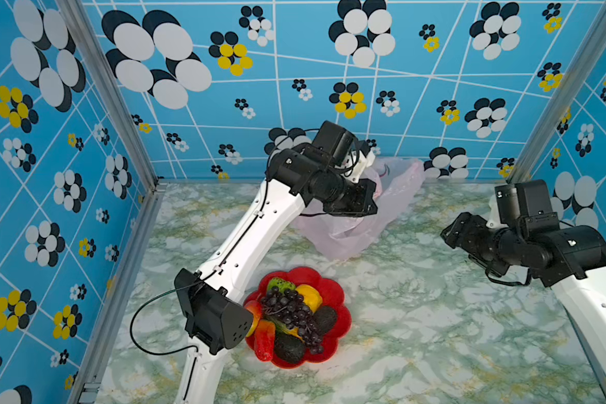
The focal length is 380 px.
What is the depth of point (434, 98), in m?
1.049
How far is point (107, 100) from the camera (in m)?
0.999
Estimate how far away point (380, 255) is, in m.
1.052
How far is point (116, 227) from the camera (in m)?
1.113
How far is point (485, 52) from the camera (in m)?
0.941
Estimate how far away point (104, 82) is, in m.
0.961
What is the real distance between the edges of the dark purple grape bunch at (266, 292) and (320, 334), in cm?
15.5
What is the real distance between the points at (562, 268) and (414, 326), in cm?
50.5
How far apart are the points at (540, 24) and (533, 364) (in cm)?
78.3
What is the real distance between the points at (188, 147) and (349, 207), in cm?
67.9
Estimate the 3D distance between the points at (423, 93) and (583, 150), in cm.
42.4
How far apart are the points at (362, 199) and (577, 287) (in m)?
0.341
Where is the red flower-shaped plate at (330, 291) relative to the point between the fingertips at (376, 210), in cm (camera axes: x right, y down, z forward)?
-8.6, 19.7, 15.3
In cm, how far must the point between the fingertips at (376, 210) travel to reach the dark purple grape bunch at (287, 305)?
29.0
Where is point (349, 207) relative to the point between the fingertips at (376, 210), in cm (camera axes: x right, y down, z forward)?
-6.3, -0.4, -8.0
